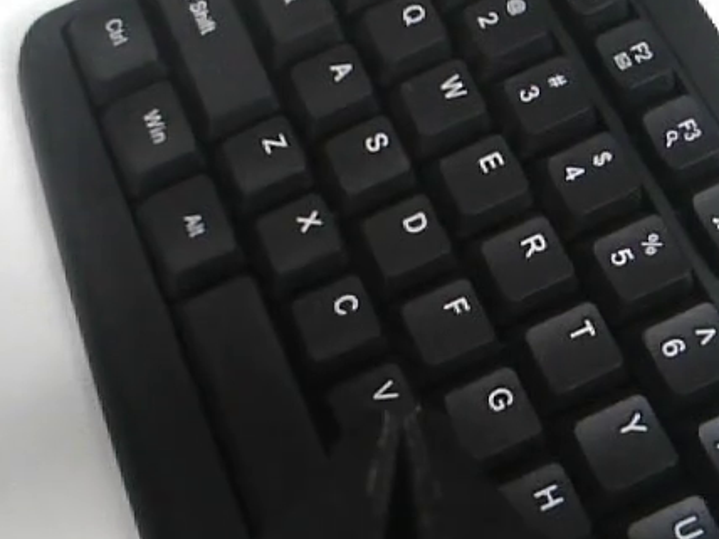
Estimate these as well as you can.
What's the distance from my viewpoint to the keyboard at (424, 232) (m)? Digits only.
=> 0.161
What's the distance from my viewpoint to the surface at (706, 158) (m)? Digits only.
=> 0.158
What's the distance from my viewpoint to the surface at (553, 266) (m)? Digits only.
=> 0.156
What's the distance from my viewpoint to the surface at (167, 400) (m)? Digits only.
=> 0.162
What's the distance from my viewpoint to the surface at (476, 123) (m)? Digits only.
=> 0.168
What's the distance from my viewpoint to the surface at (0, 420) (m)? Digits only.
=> 0.178
